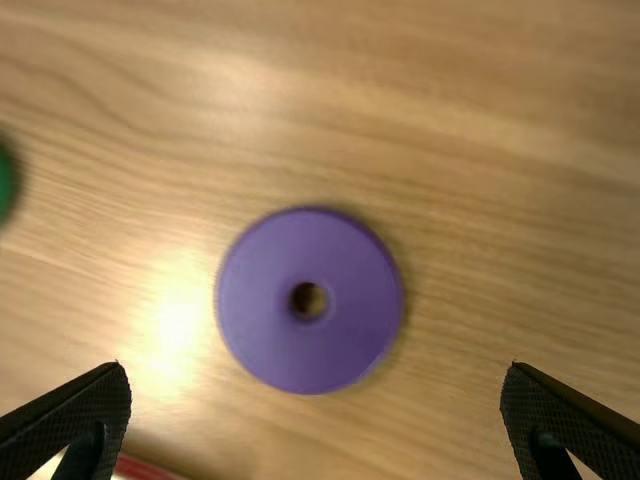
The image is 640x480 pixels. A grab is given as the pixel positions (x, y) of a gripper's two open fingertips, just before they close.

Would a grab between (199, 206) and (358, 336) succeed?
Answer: No

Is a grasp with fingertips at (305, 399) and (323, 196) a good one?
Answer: Yes

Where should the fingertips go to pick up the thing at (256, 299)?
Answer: [[231, 231], [392, 366]]

